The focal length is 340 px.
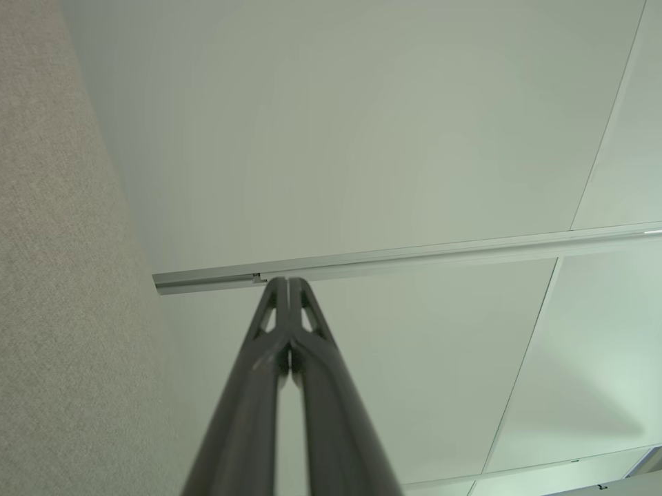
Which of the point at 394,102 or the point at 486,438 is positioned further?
the point at 486,438

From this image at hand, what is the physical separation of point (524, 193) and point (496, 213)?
7.5 cm

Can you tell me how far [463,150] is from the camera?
2.511 ft

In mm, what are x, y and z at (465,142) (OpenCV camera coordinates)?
(286, -225, 758)

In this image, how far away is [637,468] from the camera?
62.49 inches

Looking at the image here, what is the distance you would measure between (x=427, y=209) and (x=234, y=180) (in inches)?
17.58

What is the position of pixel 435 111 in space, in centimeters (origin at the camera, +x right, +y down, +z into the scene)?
(21.1, -27.7, 71.4)

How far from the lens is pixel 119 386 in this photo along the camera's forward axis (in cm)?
29.4

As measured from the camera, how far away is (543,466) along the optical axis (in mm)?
1542

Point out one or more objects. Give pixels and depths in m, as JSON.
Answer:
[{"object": "post", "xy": [405, 257], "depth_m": 0.881}]

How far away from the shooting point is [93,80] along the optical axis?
22.31 inches

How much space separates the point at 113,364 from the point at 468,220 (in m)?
0.796

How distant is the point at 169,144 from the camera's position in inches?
25.45

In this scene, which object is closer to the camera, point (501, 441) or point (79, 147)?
point (79, 147)

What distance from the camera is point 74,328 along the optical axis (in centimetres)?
23.9

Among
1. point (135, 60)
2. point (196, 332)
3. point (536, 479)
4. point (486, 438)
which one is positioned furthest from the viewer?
point (536, 479)

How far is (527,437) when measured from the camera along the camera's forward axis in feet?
4.554

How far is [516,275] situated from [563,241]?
0.141m
